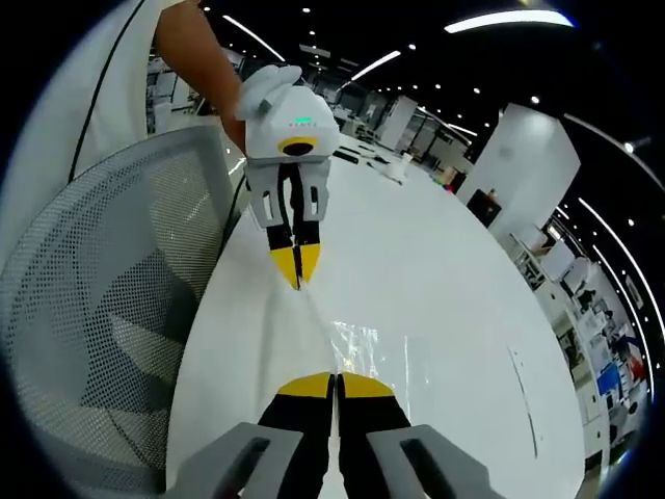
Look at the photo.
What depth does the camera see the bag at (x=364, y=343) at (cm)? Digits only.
25.2

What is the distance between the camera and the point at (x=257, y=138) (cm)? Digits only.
13.0

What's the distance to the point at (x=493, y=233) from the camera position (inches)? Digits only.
81.1

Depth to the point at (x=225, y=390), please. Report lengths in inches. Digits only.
6.2

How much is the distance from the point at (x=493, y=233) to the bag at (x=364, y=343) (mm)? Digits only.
2625

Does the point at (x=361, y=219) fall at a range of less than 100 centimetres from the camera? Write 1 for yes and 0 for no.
1

